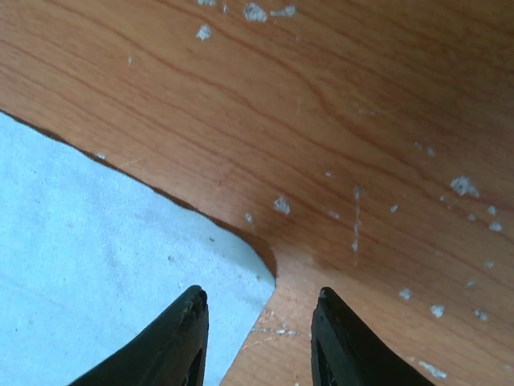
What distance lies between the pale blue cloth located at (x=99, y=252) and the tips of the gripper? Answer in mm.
around 68 mm
